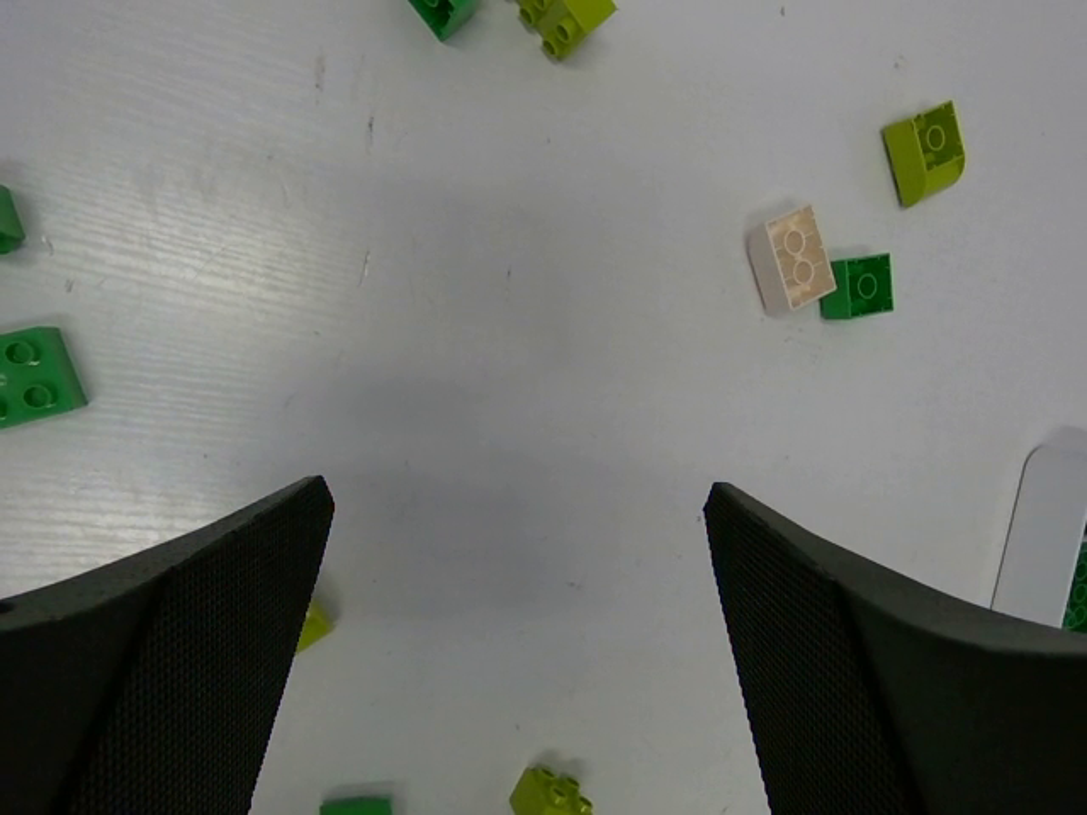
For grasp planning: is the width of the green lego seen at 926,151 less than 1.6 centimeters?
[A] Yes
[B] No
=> B
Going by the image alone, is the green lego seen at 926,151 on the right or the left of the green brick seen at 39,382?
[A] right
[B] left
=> A
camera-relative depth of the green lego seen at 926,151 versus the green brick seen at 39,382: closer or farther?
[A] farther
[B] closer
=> A
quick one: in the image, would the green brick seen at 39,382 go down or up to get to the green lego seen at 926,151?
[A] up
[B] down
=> A
